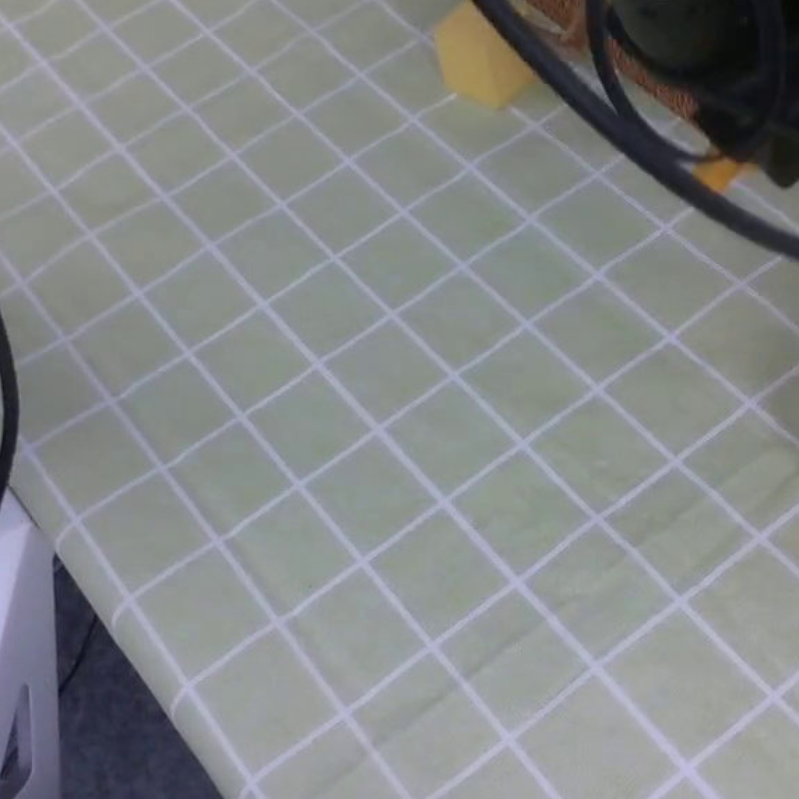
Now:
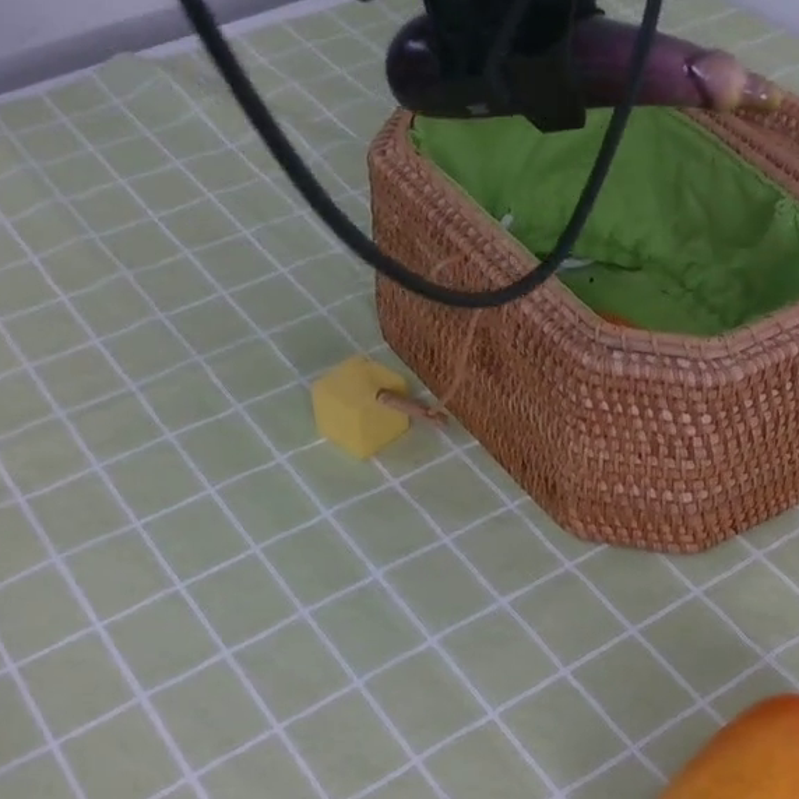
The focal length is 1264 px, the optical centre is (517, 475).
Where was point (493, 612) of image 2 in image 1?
[657, 239]
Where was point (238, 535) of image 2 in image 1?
[383, 201]
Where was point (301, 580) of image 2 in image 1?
[454, 234]
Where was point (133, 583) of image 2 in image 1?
[289, 260]
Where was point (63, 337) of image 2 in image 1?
[173, 34]
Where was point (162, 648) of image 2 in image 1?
[328, 317]
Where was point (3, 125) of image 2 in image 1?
out of view
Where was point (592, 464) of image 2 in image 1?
hidden
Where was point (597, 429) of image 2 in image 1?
hidden
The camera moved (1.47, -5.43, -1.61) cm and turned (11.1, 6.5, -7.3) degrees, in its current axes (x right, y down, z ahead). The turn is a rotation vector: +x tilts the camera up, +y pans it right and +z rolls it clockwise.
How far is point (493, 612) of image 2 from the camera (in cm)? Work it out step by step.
Match in image 1: (657, 239)
Lens distortion: small
Without the rotation = (657, 239) rotated by (-11.1, -6.5, 7.3) degrees = (525, 497)
Shift in y = 497 − 612 = -115 px
Pixels from centre = 497 − 475 = 22 px
Depth = (focal length × move down − pixels from centre × move ahead) ÷ shift = (1264 × (-5.43) − 22 × (-1.61)) ÷ (-115) = (-6863.52 − (-35.42)) ÷ (-115) = -6828.1 ÷ (-115) = 59.4 cm
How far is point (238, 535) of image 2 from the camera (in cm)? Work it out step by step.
Match in image 1: (383, 201)
Lens distortion: small
Without the rotation = (383, 201) rotated by (-11.1, -6.5, 7.3) degrees = (261, 423)
Shift in y = 423 − 535 = -112 px
Pixels from centre = 423 − 475 = -52 px
Depth = (focal length × move down − pixels from centre × move ahead) ÷ shift = (1264 × (-5.43) − (-52) × (-1.61)) ÷ (-112) = (-6863.52 − 83.72) ÷ (-112) = -6947.24 ÷ (-112) = 62.0 cm
